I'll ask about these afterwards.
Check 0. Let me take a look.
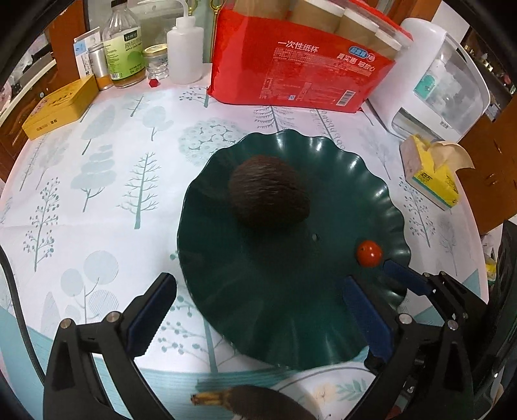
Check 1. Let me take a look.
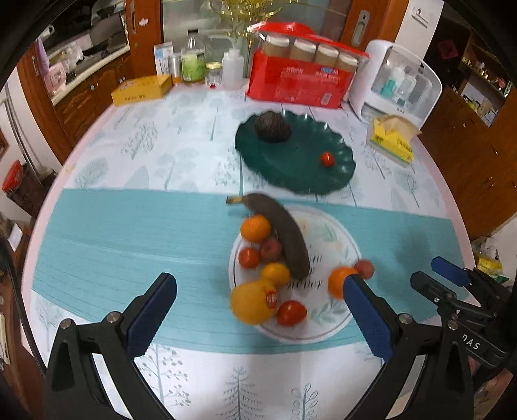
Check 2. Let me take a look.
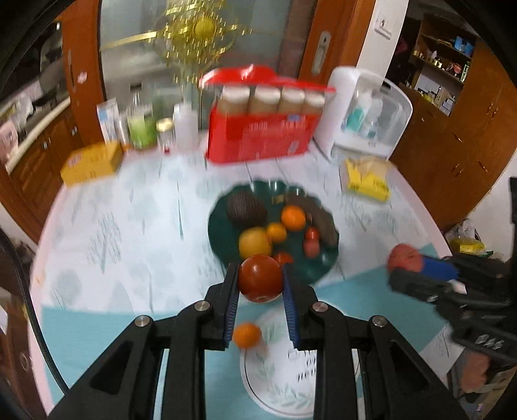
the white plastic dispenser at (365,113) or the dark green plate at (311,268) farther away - the white plastic dispenser
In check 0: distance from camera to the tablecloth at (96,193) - 168 mm
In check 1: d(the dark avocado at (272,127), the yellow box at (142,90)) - 416 mm
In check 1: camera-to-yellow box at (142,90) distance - 412 mm
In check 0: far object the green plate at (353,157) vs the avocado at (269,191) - the green plate
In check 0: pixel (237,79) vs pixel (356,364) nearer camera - pixel (356,364)
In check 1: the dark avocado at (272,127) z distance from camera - 335 mm
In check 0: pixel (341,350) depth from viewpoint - 130 mm
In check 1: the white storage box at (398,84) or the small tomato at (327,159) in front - the small tomato
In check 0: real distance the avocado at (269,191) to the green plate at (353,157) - 147 mm
